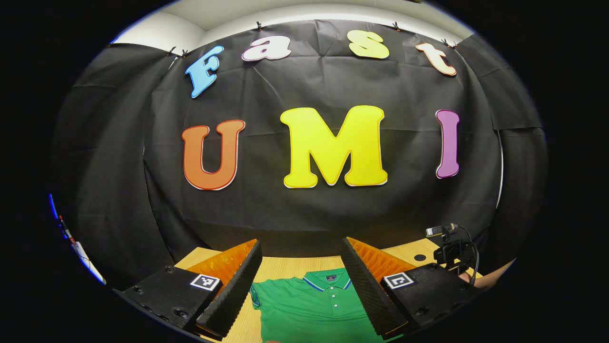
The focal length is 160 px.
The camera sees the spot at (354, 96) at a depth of 393 mm.
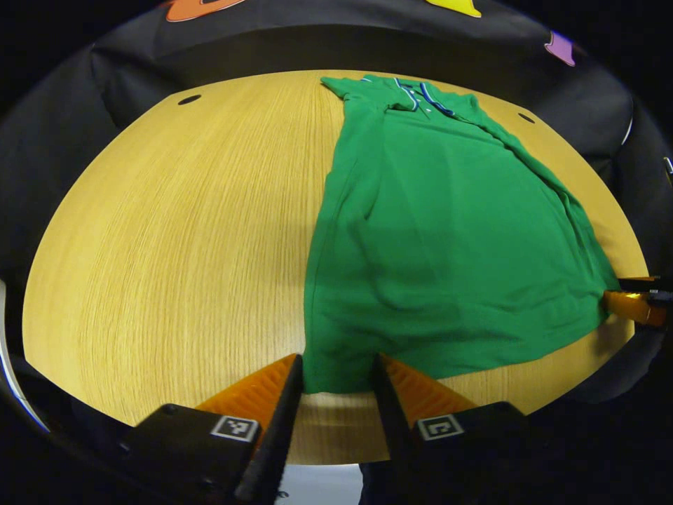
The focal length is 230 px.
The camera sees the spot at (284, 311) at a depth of 133 mm.
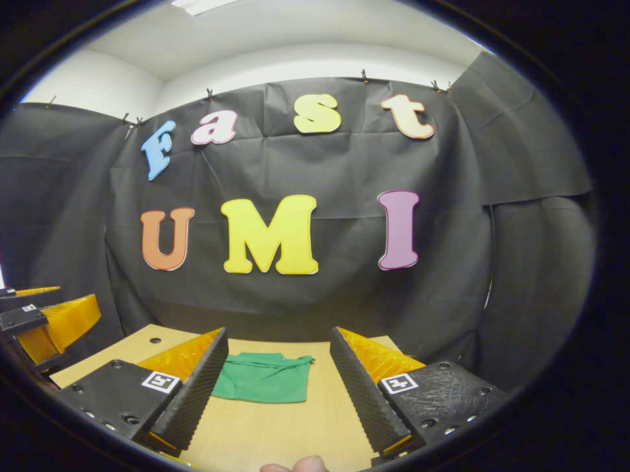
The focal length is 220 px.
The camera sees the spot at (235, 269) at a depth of 725 mm.
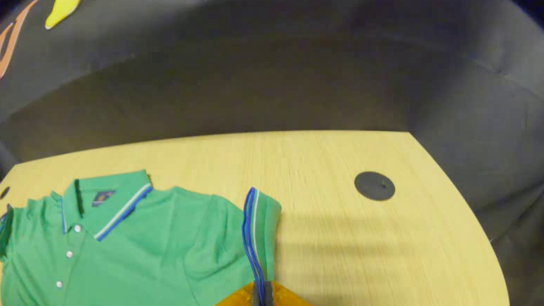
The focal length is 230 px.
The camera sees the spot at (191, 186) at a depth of 265 mm.
